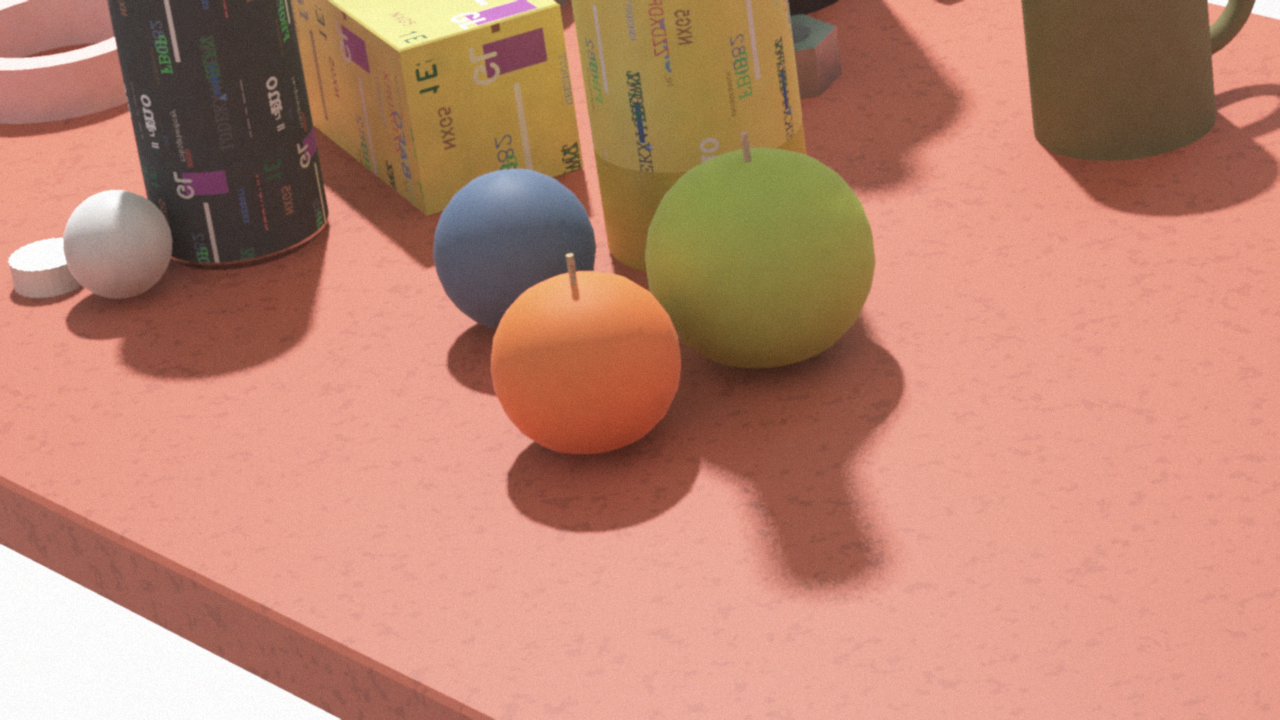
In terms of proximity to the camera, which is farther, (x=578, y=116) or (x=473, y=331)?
(x=578, y=116)

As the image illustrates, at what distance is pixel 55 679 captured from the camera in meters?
2.513

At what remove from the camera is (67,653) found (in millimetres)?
2542

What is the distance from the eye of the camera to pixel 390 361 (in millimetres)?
1370

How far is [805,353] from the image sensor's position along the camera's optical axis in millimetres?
1306

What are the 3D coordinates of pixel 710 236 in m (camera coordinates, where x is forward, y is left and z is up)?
(1.287, -0.023, 0.040)

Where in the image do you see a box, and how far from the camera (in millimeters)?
(441, 89), 1465 millimeters

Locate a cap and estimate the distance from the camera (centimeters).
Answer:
(41, 270), 145.5 centimeters

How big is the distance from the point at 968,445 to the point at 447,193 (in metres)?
0.300

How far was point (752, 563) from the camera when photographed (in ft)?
3.951

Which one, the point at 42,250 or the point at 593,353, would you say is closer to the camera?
the point at 593,353

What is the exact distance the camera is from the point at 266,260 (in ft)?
4.790

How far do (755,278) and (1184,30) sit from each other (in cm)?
23.7

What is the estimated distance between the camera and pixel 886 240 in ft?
4.617

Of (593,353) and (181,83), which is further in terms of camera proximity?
(181,83)

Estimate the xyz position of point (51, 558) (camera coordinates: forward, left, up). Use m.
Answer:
(1.319, 0.197, -0.067)

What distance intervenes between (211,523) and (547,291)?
0.133m

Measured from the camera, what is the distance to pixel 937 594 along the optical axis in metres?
1.172

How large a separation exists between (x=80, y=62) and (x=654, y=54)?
0.343 meters
